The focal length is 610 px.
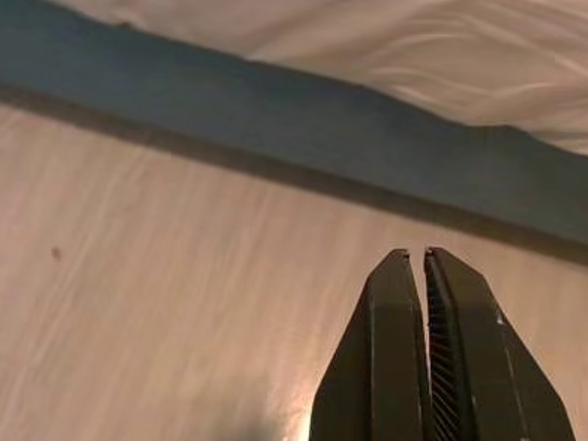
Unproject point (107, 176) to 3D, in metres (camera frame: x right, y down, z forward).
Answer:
(-0.242, -0.059, 0.824)

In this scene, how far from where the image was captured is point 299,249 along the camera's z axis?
2.526ft

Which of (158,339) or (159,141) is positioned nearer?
(158,339)

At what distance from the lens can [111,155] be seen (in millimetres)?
837

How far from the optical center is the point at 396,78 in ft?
1.487

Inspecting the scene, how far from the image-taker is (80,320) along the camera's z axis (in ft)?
2.419

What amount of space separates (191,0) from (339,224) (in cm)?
38.5

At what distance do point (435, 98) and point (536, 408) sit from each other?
16.31 inches

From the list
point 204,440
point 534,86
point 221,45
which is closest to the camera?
point 534,86

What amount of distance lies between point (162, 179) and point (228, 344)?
9.41 inches

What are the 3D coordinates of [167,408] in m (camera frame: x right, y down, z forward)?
(-0.137, 0.206, 0.693)

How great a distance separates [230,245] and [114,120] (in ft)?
0.814

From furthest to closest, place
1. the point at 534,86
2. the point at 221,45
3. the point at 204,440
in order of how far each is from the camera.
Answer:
the point at 204,440 > the point at 221,45 > the point at 534,86

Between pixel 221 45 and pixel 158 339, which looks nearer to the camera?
pixel 221 45

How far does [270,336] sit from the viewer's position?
0.728 m

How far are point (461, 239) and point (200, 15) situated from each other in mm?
457

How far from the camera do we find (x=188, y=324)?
2.396ft

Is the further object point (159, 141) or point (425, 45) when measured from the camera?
point (159, 141)

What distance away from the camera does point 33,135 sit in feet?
2.822

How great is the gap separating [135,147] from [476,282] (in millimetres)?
796

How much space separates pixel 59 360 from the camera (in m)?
0.717

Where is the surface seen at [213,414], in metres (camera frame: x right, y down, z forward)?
(-0.087, 0.214, 0.692)

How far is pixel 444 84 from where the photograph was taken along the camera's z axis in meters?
0.441
